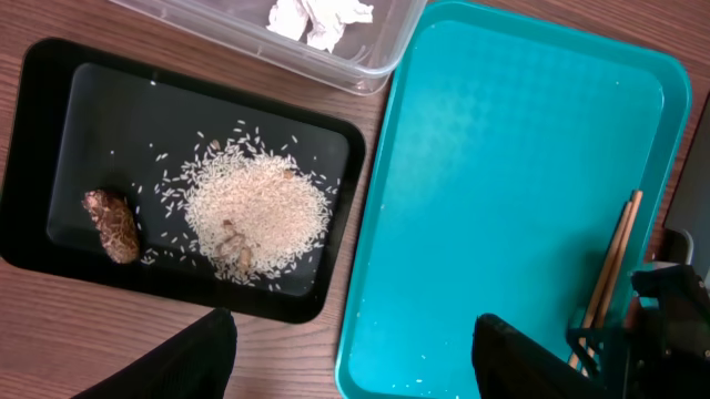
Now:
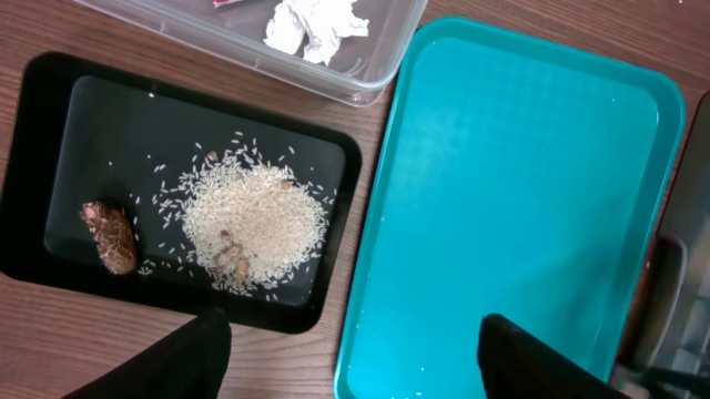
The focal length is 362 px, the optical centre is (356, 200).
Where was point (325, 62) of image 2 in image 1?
[329, 49]
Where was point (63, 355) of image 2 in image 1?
[68, 343]
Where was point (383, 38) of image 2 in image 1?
[387, 24]
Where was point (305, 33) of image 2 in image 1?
[309, 20]
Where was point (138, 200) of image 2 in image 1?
[140, 189]
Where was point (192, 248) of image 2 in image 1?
[195, 238]
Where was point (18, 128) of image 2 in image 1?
[19, 115]
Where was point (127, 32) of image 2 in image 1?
[127, 19]
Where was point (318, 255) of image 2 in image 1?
[321, 245]
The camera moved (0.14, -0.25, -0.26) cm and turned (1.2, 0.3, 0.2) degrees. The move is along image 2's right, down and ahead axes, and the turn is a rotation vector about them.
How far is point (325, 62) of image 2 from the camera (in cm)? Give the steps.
Same point in image 1: (329, 49)
Lens distortion: small
Without the rotation = (329, 49) rotated by (-1.2, -0.3, -0.2) degrees = (327, 58)
Shift in y = 58 - 62 = -4 px, too small to triangulate
Depth: about 32.0 cm
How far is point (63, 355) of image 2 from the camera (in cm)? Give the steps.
Same point in image 1: (68, 343)
Lens distortion: small
Without the rotation = (68, 343) rotated by (-1.2, -0.3, -0.2) degrees = (63, 353)
Shift in y = 353 - 355 = -2 px, too small to triangulate
Depth: about 33.9 cm
